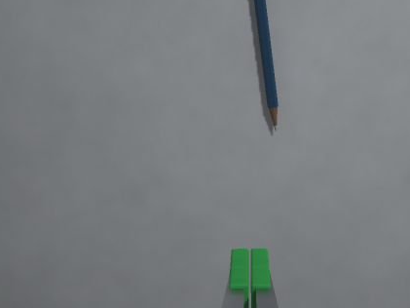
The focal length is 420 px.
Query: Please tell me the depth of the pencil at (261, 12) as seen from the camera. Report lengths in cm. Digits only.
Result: 25.3
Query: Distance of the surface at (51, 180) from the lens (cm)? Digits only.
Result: 31.6
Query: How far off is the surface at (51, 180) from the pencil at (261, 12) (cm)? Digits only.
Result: 18.9
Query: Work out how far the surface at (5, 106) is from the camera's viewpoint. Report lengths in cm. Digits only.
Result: 30.2
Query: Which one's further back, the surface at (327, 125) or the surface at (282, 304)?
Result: surface at (282, 304)
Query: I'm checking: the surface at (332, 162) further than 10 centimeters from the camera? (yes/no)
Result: yes
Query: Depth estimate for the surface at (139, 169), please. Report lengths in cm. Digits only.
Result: 30.5
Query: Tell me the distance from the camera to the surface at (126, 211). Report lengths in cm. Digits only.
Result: 31.7
